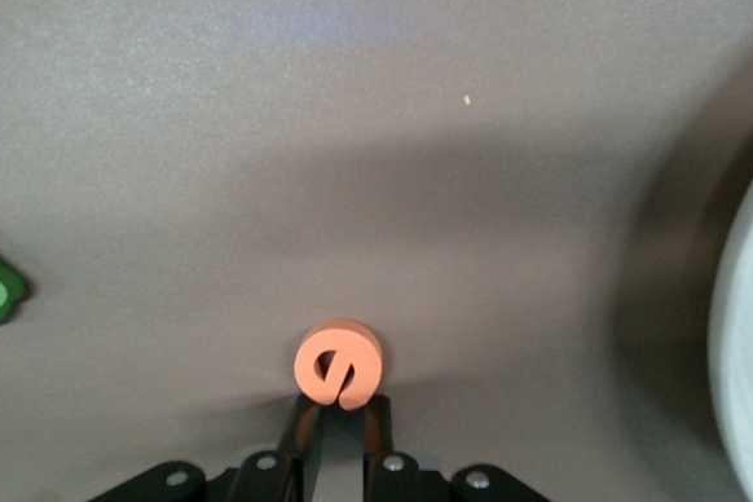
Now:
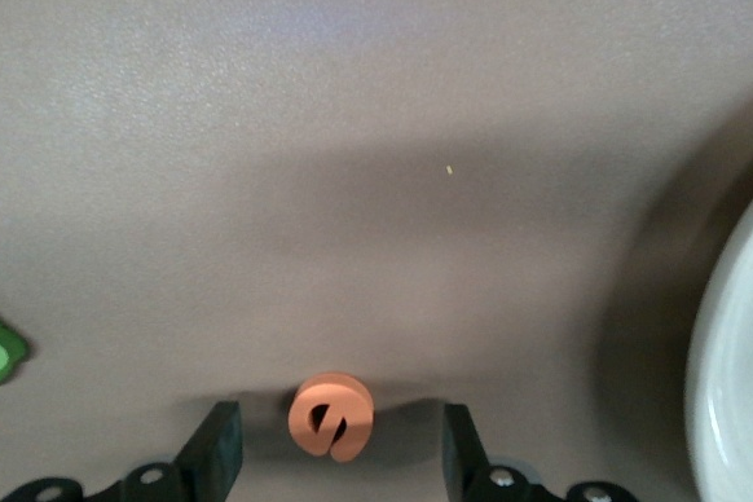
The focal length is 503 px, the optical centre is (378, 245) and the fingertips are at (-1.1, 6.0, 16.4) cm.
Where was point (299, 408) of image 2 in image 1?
[306, 354]
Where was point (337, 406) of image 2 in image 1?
[344, 353]
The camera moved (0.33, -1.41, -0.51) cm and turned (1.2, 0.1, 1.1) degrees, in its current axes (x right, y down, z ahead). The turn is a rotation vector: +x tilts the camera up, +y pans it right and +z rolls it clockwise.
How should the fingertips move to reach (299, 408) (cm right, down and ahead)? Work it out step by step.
Same point in image 1: (306, 354)
Lens distortion: small
Corrected for the turn = (306, 354) rotated by (-1.2, -0.1, -1.1) degrees = (307, 366)
Parallax in y = 366 − 408 = -42 px
Pixels from centre = 366 − 245 = 121 px
Depth = (focal length × move down − pixels from centre × move ahead) / parallax = (503 × (-1.41) − 121 × (-0.51)) / (-42) = (-709.23 − (-61.71)) / (-42) = -647.52 / (-42) = 15.4 cm
Right of the camera = (x − centre x) × depth / focal length = (299 − 378) × 15.4 / 503 = -2.4 cm
Down from the camera = (y − centre y) × depth / focal length = (408 − 245) × 15.4 / 503 = 5.0 cm
Offset = (right, down, depth) − fingertips = (-2.4, 5.0, 15.4) − (-1.1, 6.0, 16.4) = (-1.3, -1.0, -1.0) cm
Between the fingers? maybe
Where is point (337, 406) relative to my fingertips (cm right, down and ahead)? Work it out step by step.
Same point in image 1: (344, 353)
Lens distortion: small
Corrected for the turn = (344, 353) rotated by (-1.2, -0.1, -1.1) degrees = (345, 365)
Parallax in y = 365 − 406 = -41 px
Pixels from centre = 365 − 245 = 120 px
Depth = (focal length × move down − pixels from centre × move ahead) / parallax = (503 × (-1.41) − 120 × (-0.51)) / (-41) = (-709.23 − (-61.2)) / (-41) = -648.03 / (-41) = 15.8 cm
Right of the camera = (x − centre x) × depth / focal length = (337 − 378) × 15.8 / 503 = -1.3 cm
Down from the camera = (y − centre y) × depth / focal length = (406 − 245) × 15.8 / 503 = 5.1 cm
Offset = (right, down, depth) − fingertips = (-1.3, 5.1, 15.8) − (-1.1, 6.0, 16.4) = (-0.2, -0.9, -0.6) cm
Between the fingers? yes
